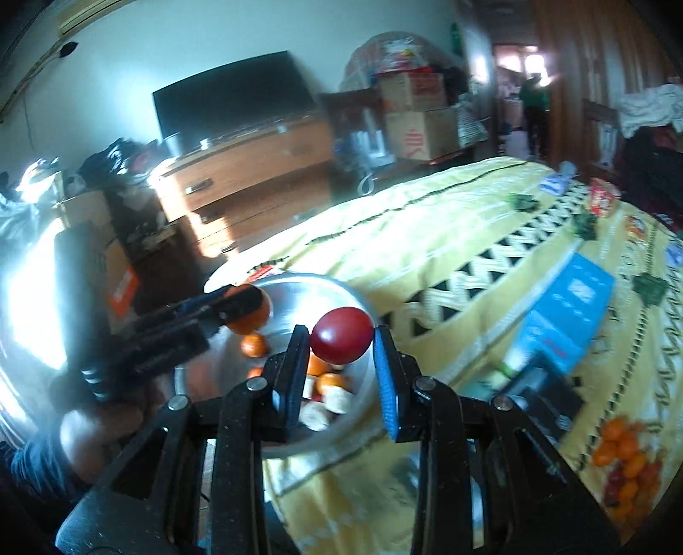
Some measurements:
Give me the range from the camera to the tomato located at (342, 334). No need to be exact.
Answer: 4 inches.
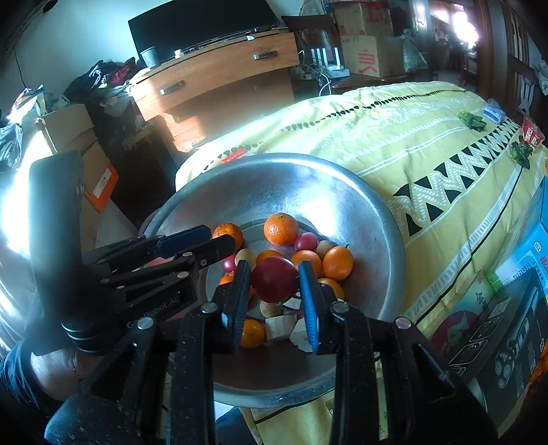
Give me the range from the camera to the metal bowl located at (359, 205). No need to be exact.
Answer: 9 inches.
